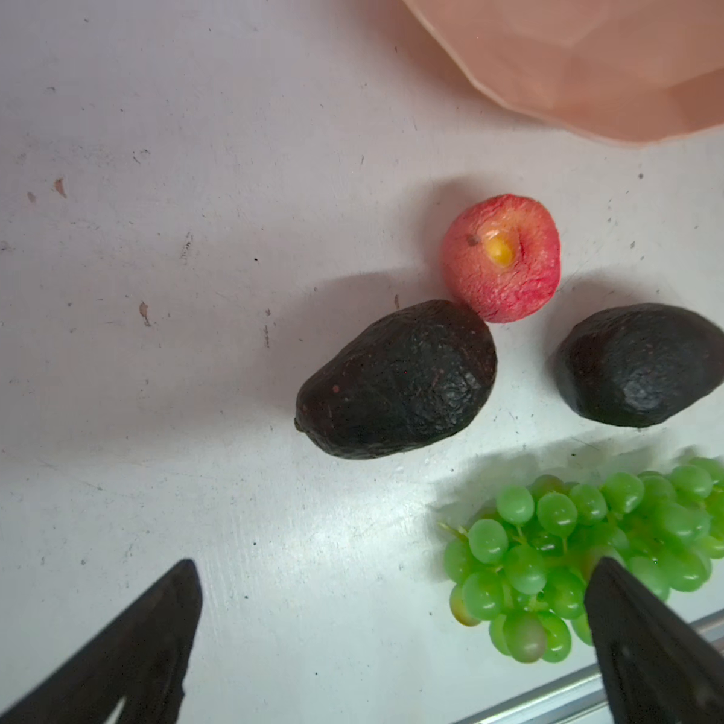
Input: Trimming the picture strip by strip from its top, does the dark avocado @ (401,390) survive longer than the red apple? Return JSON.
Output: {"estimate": "yes"}
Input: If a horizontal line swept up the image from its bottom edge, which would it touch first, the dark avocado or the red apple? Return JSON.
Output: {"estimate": "the dark avocado"}
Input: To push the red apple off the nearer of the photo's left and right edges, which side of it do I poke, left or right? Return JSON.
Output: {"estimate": "left"}
